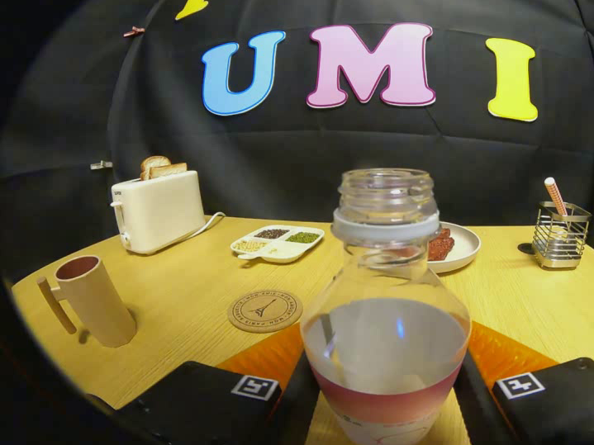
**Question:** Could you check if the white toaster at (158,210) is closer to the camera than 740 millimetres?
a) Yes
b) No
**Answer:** a

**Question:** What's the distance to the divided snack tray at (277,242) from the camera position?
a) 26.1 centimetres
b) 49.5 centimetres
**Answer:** b

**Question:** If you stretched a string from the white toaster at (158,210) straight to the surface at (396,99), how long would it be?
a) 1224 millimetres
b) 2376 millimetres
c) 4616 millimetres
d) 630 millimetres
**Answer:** d

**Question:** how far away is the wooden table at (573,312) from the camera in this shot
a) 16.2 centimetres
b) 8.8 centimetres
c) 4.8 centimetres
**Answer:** a

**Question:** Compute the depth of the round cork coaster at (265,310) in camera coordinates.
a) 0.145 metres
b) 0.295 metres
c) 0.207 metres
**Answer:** b

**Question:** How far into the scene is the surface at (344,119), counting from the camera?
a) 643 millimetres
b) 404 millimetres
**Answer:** a

